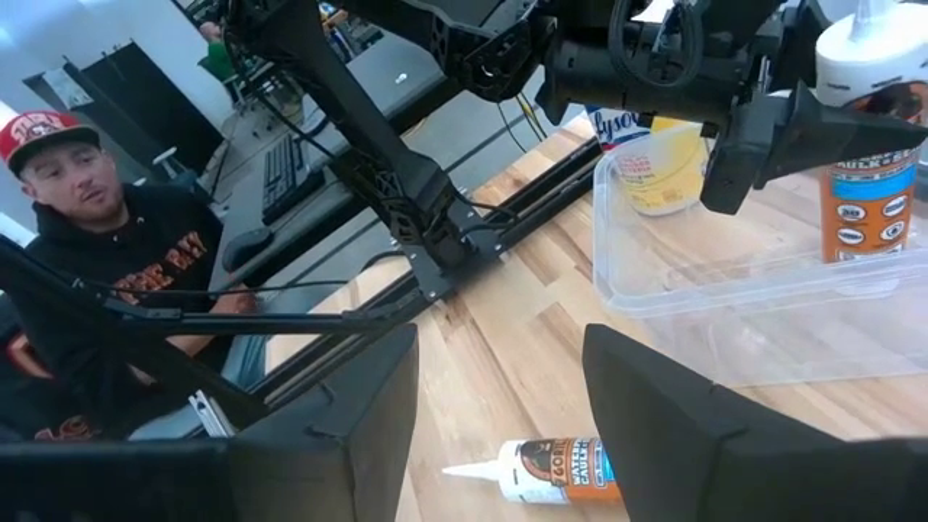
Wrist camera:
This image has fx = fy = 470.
In which direction and by how much should the end effector translate sideways to align with the white nozzle at (862,34), in centimetres? Leave out the unit. Use signs: + is left.
Answer:
-20.5
From the wrist camera's point of view, how high or low is the white nozzle at (862,34) relative to the gripper's aim, in centimetres? Leave out the unit. Count down as positive.
Answer:
-8.3
How far forward must the end effector still travel before its fingertips draw even with the white nozzle at (862,34), in centimetres? Leave out the unit.
Answer:
18.3
